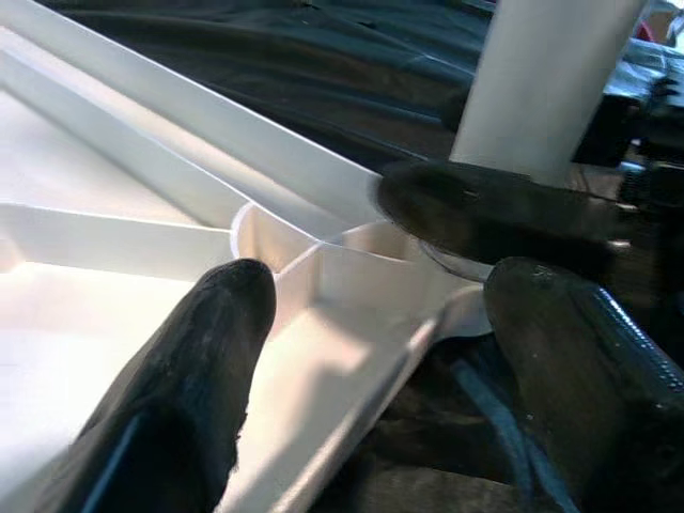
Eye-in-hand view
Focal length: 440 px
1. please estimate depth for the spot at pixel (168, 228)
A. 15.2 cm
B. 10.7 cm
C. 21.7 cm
A. 15.2 cm
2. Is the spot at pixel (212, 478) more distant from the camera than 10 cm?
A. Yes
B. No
B. No
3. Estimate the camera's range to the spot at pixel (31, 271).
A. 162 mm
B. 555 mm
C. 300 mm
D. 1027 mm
A. 162 mm
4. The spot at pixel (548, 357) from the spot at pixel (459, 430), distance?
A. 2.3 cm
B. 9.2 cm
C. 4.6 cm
B. 9.2 cm
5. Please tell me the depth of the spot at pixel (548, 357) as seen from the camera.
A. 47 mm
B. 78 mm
B. 78 mm
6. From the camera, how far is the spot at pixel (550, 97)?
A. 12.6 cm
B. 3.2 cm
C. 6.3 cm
A. 12.6 cm
